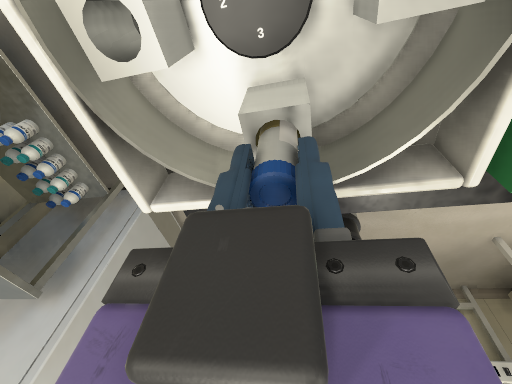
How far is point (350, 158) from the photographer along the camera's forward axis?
0.211 m

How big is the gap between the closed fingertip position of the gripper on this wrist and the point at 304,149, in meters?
0.027

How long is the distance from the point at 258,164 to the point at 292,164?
0.019 meters

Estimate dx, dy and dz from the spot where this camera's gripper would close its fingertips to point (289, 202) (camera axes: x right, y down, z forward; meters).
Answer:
(0.005, 0.027, -0.024)

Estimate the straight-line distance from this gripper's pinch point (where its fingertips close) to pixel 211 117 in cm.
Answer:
10.5

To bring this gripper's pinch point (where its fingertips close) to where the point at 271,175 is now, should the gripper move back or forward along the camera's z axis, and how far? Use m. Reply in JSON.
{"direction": "back", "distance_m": 0.034}

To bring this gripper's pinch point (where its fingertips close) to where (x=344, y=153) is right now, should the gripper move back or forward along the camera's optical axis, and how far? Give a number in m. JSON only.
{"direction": "forward", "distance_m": 0.064}

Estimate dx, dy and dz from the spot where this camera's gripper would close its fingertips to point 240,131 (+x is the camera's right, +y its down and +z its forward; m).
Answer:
(-0.029, -0.038, 0.080)

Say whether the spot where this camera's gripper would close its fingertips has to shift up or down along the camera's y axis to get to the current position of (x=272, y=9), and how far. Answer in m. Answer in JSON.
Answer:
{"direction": "up", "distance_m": 0.074}

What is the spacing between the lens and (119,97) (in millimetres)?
204

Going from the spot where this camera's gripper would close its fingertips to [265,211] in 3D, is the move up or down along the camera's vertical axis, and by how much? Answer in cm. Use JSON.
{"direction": "down", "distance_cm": 2.6}

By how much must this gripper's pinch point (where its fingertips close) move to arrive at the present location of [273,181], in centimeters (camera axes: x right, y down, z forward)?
(-0.5, 1.6, -3.2)

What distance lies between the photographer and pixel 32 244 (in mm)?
1368

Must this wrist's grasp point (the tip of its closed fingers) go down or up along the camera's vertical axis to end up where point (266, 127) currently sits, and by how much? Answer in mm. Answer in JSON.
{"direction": "up", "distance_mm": 24}

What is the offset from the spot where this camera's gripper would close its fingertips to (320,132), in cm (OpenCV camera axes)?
(5.1, -3.8, 8.3)

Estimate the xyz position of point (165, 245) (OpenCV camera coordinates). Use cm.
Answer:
(-61.1, 36.1, 161.2)

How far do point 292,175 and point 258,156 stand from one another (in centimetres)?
3.2

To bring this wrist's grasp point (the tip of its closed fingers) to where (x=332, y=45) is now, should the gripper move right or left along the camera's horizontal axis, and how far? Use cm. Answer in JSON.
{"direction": "right", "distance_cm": 4.5}

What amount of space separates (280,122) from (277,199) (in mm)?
62

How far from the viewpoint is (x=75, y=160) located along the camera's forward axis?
122.8 centimetres
